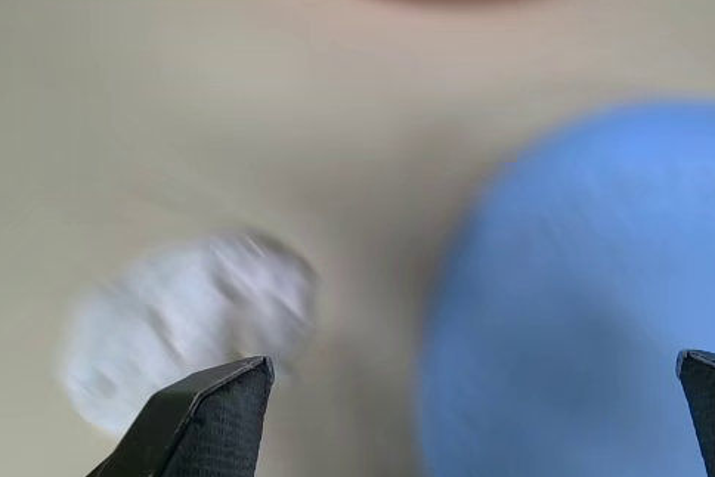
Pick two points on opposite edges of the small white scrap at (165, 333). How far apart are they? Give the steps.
Real span ≈ 6.6 cm
Edge pixels: (60, 375), (314, 275)
Span in pixels = √((314 − 60)² + (375 − 275)²) = 273 px
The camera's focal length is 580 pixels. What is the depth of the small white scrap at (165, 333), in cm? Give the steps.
Depth = focal length × real span / span in pixels = 580 × 6.6 / 273 = 14.0 cm
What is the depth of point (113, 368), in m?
0.139
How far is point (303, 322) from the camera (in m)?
0.152
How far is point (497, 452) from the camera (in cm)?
14.4
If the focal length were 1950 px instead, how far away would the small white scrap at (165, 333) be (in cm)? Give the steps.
Depth = focal length × real span / span in pixels = 1950 × 6.6 / 273 = 47.1 cm
